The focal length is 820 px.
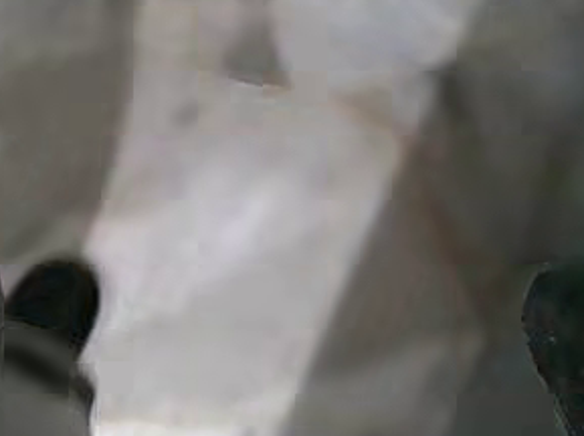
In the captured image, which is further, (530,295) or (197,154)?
(197,154)

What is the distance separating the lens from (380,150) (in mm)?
678

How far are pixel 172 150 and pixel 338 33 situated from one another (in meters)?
0.165

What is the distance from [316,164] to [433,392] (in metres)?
0.208

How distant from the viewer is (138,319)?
63.9 centimetres

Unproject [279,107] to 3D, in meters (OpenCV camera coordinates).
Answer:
(-0.011, -0.087, 0.665)

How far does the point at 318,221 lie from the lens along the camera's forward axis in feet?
2.191

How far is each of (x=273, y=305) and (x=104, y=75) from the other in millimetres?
226

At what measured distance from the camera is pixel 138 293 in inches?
25.18

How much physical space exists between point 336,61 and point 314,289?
18.5 cm

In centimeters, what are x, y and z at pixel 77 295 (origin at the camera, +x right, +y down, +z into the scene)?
(-16.2, 5.9, 60.5)

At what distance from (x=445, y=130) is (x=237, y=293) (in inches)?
8.57

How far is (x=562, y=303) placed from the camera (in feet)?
0.328

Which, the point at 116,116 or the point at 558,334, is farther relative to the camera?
the point at 116,116

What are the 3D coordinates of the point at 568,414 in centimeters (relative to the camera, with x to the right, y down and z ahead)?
(3.3, 2.4, 10.4)

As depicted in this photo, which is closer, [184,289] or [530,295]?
[530,295]

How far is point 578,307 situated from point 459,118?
0.617 metres

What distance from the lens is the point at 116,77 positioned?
0.635 meters

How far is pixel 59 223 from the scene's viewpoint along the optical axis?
2.050 ft

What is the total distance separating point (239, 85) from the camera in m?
0.657

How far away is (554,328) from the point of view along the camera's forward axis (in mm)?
103
